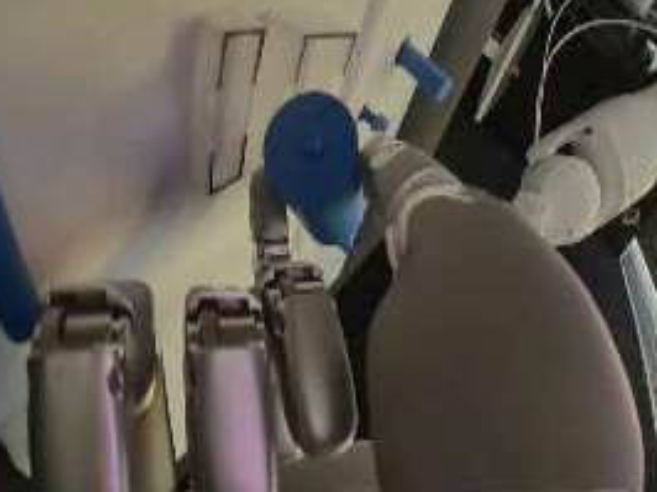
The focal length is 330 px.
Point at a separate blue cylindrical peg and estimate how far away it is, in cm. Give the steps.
Pixel: (411, 58)
Edges: (400, 46), (449, 95)
Size in pixels = sqrt((449 - 400)^2 + (95 - 46)^2) = 69 px
True size: about 4.7 cm
Distance from the camera = focal length * true size / size in pixels = 330 * 4.7 / 69 = 22.5 cm
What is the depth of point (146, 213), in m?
0.117
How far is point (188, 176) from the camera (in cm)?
12.9
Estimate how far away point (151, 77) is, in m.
0.090
